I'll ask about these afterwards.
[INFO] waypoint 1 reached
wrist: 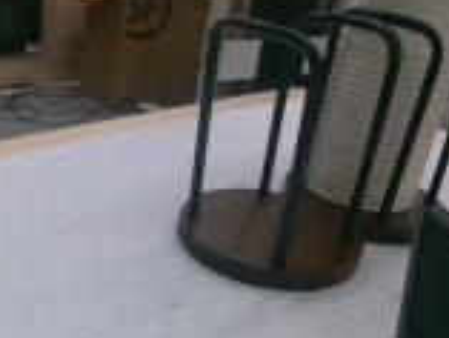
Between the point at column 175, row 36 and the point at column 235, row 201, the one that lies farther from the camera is the point at column 175, row 36.
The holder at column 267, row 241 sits 359 mm from the camera.
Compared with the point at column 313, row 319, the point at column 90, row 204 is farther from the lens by 76 mm.
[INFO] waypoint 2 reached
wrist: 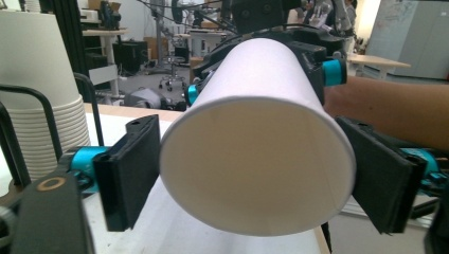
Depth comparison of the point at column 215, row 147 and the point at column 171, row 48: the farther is the point at column 171, row 48.
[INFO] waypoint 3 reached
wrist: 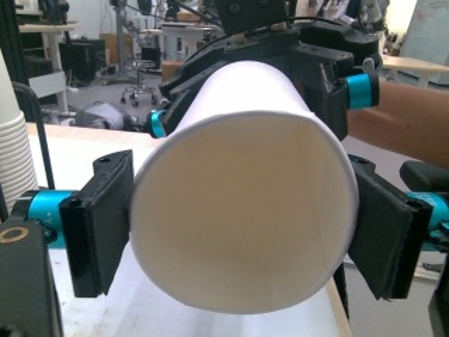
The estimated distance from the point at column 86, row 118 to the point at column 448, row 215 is 2053 mm.
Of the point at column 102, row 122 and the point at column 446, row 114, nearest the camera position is the point at column 446, row 114.
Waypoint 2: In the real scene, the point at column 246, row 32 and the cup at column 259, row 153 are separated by 142 mm, point to point.
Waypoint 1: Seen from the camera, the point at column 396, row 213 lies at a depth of 427 mm.
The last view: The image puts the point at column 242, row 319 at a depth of 220 mm.
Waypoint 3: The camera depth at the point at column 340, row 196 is 86 mm.
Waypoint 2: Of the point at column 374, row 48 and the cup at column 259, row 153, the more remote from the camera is the point at column 374, row 48.
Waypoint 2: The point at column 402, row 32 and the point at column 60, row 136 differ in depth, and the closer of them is the point at column 60, row 136.
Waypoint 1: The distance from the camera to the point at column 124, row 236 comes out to 361 mm.
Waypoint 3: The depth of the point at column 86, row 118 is 1877 mm.
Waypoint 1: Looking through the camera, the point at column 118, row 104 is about 2792 mm away.
